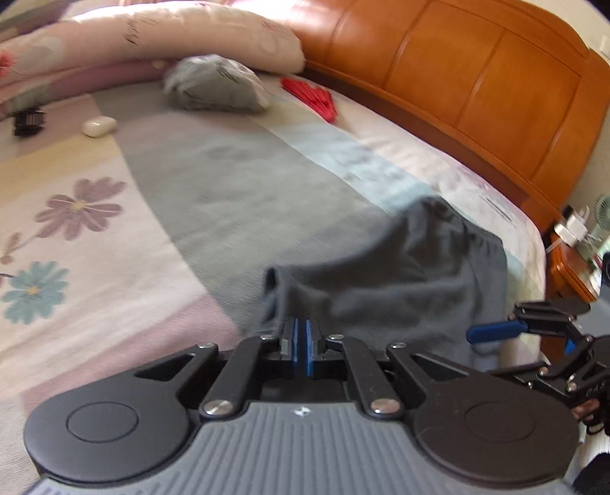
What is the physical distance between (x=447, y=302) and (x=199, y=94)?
48.7 centimetres

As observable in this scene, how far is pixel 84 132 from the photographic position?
309mm

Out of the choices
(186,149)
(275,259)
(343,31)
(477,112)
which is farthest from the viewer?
(343,31)

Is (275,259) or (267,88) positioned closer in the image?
(275,259)

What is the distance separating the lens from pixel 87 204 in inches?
9.09

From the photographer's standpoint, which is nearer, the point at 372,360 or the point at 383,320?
the point at 372,360

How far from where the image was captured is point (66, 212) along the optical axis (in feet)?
0.704

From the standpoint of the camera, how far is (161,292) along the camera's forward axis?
7.66 inches

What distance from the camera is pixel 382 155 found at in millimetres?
504

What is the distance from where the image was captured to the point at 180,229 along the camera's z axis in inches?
9.56

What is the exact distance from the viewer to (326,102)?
2.058 feet

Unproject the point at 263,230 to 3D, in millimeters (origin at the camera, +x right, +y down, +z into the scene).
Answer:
(-37, -26, 269)

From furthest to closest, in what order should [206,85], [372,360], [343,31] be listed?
[343,31]
[206,85]
[372,360]

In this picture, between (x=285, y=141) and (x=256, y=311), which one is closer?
(x=256, y=311)

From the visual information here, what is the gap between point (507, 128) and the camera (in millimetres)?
550

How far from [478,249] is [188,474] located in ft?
1.305

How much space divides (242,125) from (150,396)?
1.501 ft

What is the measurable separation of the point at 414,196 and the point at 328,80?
0.677 meters

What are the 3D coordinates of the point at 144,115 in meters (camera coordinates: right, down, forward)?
(-0.270, -0.243, 0.389)

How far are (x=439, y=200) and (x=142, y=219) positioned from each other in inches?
14.53

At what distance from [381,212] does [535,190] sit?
55.9 cm

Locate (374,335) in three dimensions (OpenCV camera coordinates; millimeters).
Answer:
(54, 59, 204)

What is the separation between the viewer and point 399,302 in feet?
0.789
